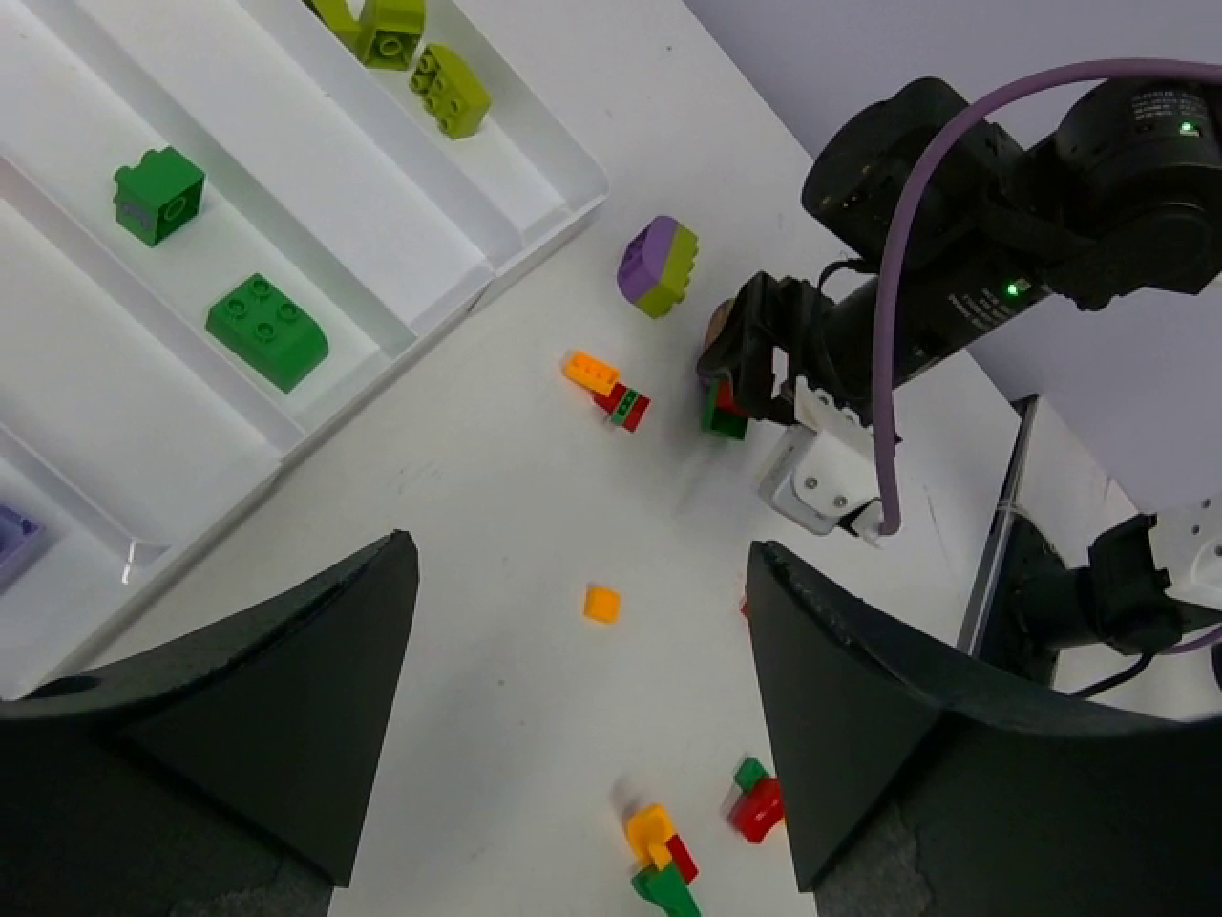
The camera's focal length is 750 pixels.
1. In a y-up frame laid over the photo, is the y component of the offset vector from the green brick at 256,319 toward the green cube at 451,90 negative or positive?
positive
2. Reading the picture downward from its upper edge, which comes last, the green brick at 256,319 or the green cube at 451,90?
the green brick
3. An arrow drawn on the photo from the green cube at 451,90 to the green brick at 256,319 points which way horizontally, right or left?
left
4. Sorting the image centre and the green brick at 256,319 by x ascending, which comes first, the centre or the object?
the object
